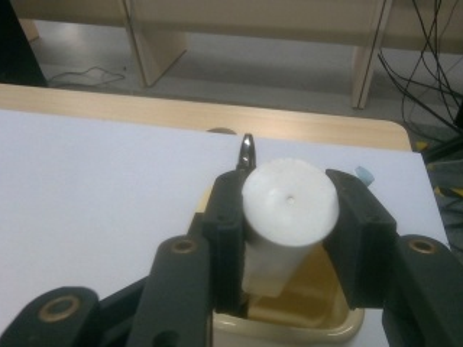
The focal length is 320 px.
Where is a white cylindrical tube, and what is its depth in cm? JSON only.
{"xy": [291, 204], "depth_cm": 8.7}
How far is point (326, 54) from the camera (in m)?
2.213
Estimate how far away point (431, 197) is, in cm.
32.6
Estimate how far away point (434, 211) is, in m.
0.312
